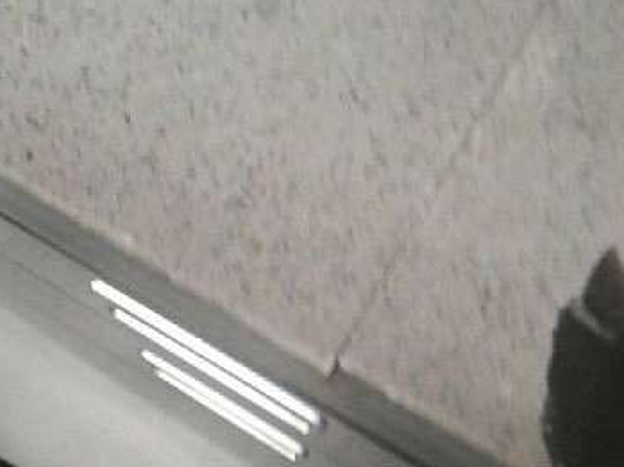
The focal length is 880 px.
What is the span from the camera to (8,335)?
114.3 centimetres

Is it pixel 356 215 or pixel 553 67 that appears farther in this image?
pixel 553 67

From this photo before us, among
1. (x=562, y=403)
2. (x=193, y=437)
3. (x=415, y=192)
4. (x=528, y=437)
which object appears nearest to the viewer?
(x=562, y=403)

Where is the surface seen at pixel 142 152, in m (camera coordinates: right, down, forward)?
(-0.057, -0.027, 0.290)

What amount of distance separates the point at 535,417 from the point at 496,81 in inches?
4.35

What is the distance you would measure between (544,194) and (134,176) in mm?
133

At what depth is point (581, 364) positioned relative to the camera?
109 mm

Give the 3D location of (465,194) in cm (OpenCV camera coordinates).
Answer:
(5.0, -1.3, 29.2)

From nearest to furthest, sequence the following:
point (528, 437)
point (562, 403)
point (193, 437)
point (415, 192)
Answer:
point (562, 403) → point (528, 437) → point (415, 192) → point (193, 437)

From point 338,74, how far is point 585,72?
0.275 feet

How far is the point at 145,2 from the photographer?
308 mm

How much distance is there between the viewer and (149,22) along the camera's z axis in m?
0.305

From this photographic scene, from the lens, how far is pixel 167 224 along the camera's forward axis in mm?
283

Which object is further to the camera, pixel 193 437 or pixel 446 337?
pixel 193 437

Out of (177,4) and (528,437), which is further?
(177,4)

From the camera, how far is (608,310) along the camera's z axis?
116 millimetres

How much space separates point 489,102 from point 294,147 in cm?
6.8

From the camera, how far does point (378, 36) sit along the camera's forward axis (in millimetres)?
309

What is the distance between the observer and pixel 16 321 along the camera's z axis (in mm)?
1148

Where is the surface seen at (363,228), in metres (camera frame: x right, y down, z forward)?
(0.017, -0.002, 0.286)

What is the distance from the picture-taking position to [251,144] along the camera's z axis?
293 millimetres

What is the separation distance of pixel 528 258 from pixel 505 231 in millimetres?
11

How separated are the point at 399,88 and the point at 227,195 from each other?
7.0 cm
